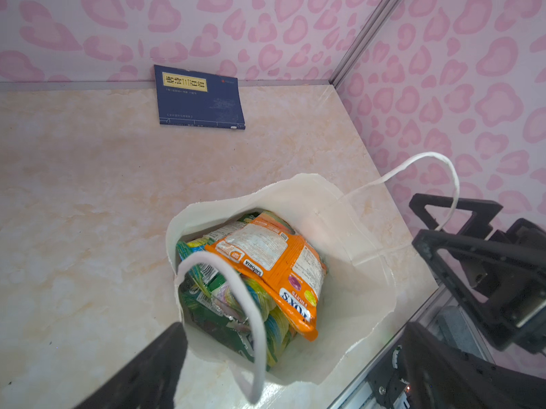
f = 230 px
- Compute the distance along the gripper's forward axis from the finger tips to the orange pouch. [millimeters]
- 143 millimetres
- how far is the orange pouch off the gripper centerline, left or right (millimeters)?
- 24 millimetres left
